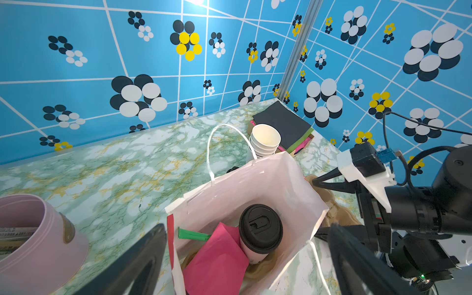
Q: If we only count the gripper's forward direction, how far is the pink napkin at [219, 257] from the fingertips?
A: around 11.0 cm
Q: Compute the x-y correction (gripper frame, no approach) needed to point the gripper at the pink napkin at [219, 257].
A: left by 4.5 cm, down by 22.1 cm
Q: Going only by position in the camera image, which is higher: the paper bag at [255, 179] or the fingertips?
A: the paper bag at [255, 179]
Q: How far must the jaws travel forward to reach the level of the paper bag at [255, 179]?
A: around 17.8 cm
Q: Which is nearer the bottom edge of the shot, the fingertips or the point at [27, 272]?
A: the point at [27, 272]
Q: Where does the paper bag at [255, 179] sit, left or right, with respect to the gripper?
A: right
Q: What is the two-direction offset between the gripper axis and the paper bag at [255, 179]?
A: right by 2.0 cm, down by 11.4 cm
